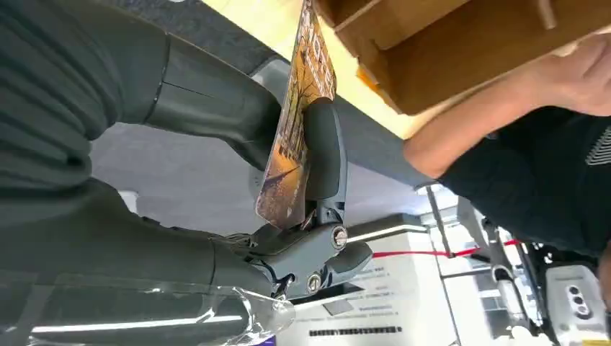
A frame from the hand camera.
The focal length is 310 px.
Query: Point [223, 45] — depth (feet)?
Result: 4.2 feet
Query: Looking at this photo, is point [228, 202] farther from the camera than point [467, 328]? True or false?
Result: false
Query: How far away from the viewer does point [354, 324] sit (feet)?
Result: 17.3 feet
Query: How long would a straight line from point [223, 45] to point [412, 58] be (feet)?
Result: 4.0 feet
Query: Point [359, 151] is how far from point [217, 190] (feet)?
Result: 4.3 feet
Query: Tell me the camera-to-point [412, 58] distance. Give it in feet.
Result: 0.8 feet
